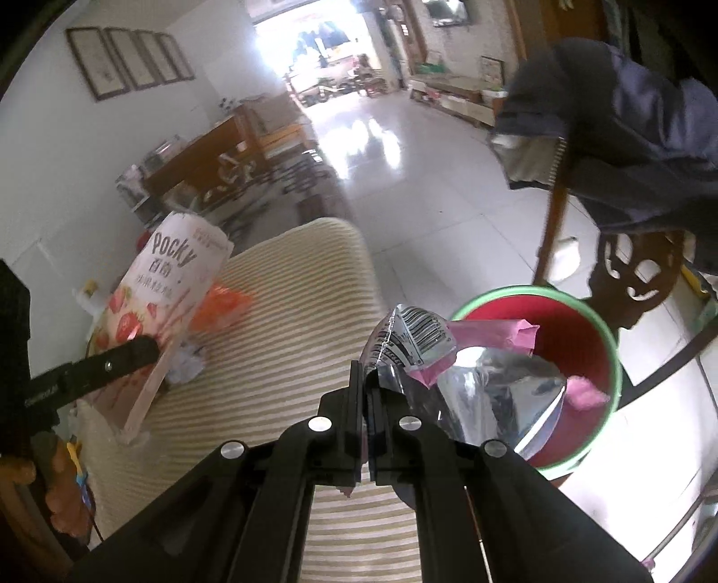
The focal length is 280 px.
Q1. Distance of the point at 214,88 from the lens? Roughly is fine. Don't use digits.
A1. two hundred twenty-six centimetres

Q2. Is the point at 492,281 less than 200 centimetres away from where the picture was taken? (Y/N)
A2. Y

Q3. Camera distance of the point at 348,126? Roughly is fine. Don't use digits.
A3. two hundred ninety-five centimetres

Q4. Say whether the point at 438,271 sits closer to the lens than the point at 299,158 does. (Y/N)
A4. N

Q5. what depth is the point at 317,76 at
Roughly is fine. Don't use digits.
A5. three hundred seventy-six centimetres

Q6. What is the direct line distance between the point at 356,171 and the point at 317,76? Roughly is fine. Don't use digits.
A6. three hundred sixty centimetres

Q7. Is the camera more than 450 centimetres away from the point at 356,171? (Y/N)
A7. N

